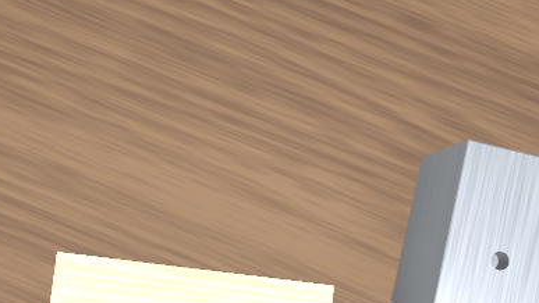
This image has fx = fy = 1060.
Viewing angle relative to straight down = 7°
